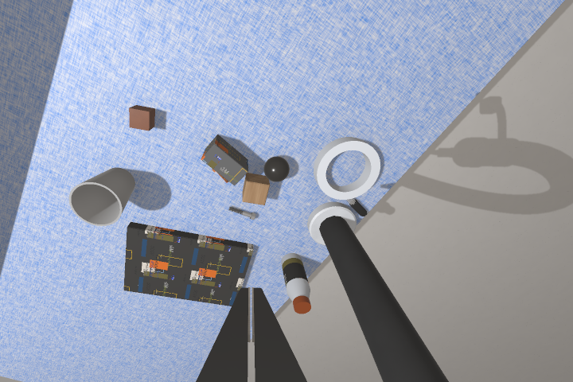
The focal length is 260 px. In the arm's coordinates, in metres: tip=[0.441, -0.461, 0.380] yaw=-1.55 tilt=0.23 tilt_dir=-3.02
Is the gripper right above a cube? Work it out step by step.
Cube: pixel (255, 189)
Going straight down, the gripper lands at: (246, 147)
Offset right in the image ≈ 0.016 m
Offset up in the image ≈ -0.058 m
Image right, in the arm's axes = (cos(yaw), sin(yaw)) = (cos(-1.55), sin(-1.55)) = (0.021, -1.000)
Image up, in the arm's axes = (-sin(yaw), cos(yaw)) = (1.000, 0.021)
Move = offset right * image right + offset up * image up = 0.016 * (0.021, -1.000) + (-0.058) * (1.000, 0.021) = (-0.058, -0.017) m
New position = tip + move = (0.441, -0.461) + (-0.058, -0.017) = (0.383, -0.478) m
Length of the move = sqrt((-0.058)^2 + (-0.017)^2) = 0.060 m
Lined up (within 0.02 m)? 0.060 >= 0.02, so no
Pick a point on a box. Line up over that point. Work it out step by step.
Box: pixel (225, 160)
Going straight down, the gripper lands at: (246, 147)
Offset right in the image ≈ -0.031 m
Offset up in the image ≈ -0.002 m
Image right, in the arm's axes = (cos(yaw), sin(yaw)) = (cos(-1.55), sin(-1.55)) = (0.021, -1.000)
Image up, in the arm's axes = (-sin(yaw), cos(yaw)) = (1.000, 0.021)
Move = offset right * image right + offset up * image up = -0.031 * (0.021, -1.000) + (-0.002) * (1.000, 0.021) = (-0.003, 0.031) m
New position = tip + move = (0.441, -0.461) + (-0.003, 0.031) = (0.438, -0.430) m
Length of the move = sqrt((-0.003)^2 + 0.031^2) = 0.031 m
Lined up to begin with (within 0.02 m)? 0.031 >= 0.02, so no
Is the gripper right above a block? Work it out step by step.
Block: pixel (142, 118)
Going straight down, the gripper lands at: (246, 147)
Offset right in the image ≈ -0.153 m
Offset up in the image ≈ 0.054 m
Image right, in the arm's axes = (cos(yaw), sin(yaw)) = (cos(-1.55), sin(-1.55)) = (0.021, -1.000)
Image up, in the arm's axes = (-sin(yaw), cos(yaw)) = (1.000, 0.021)
Move = offset right * image right + offset up * image up = -0.153 * (0.021, -1.000) + 0.054 * (1.000, 0.021) = (0.051, 0.154) m
New position = tip + move = (0.441, -0.461) + (0.051, 0.154) = (0.492, -0.307) m
Length of the move = sqrt(0.051^2 + 0.154^2) = 0.162 m
Lined up (within 0.02 m)? 0.162 >= 0.02, so no
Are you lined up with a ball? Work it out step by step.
Ball: pixel (276, 169)
Going straight down, the gripper lands at: (246, 147)
Offset right in the image ≈ 0.048 m
Offset up in the image ≈ -0.023 m
Image right, in the arm's axes = (cos(yaw), sin(yaw)) = (cos(-1.55), sin(-1.55)) = (0.021, -1.000)
Image up, in the arm's axes = (-sin(yaw), cos(yaw)) = (1.000, 0.021)
Move = offset right * image right + offset up * image up = 0.048 * (0.021, -1.000) + (-0.023) * (1.000, 0.021) = (-0.022, -0.048) m
New position = tip + move = (0.441, -0.461) + (-0.022, -0.048) = (0.419, -0.509) m
Length of the move = sqrt((-0.022)^2 + (-0.048)^2) = 0.053 m
Lined up (within 0.02 m)? 0.053 >= 0.02, so no
